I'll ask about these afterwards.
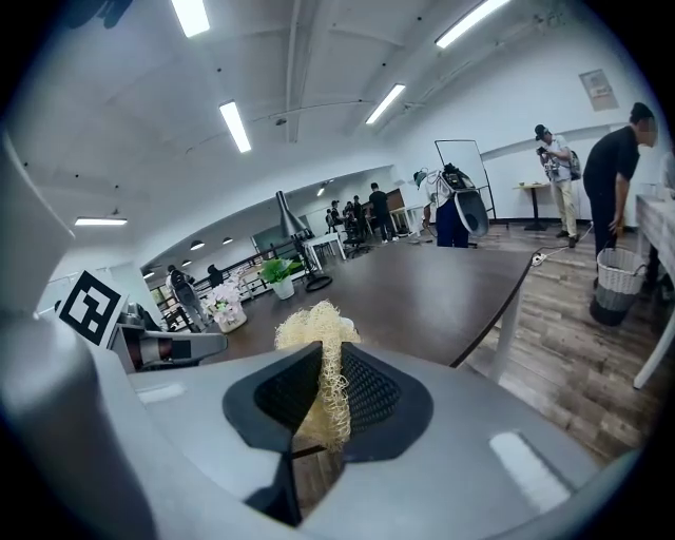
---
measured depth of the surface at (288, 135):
2.997 m
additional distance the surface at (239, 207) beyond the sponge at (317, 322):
3.198 m
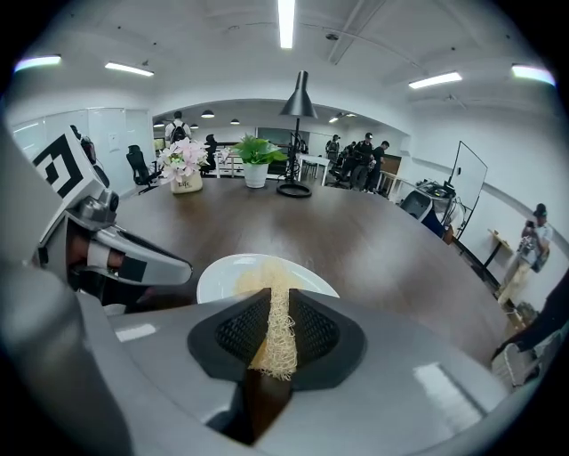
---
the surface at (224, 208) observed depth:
0.347 m
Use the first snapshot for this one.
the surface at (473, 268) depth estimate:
0.377 m
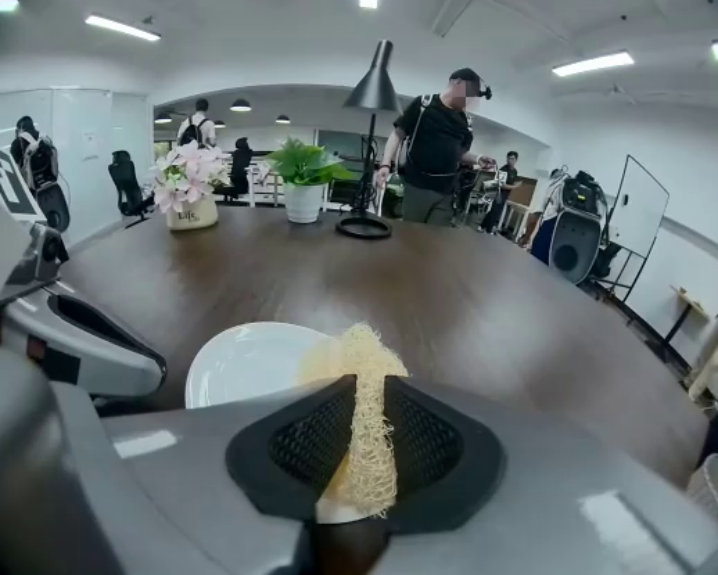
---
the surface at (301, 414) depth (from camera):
0.070 m
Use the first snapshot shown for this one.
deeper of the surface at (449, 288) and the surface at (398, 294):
the surface at (398, 294)
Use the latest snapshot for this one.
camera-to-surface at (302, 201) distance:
0.474 m
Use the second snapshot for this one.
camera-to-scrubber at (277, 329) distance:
0.096 m
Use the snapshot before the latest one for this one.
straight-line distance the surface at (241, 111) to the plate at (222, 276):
4.922 m
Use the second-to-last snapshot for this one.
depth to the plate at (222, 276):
0.165 m
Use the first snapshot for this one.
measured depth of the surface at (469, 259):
0.426 m
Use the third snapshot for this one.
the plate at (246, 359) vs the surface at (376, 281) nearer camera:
the plate at (246, 359)
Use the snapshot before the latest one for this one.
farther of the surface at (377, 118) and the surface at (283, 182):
the surface at (377, 118)
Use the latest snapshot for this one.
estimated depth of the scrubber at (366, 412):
0.105 m
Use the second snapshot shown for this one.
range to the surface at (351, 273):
0.194 m
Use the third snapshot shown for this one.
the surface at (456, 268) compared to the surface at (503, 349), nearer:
the surface at (503, 349)
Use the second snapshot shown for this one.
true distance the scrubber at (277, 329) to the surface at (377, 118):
4.652 m
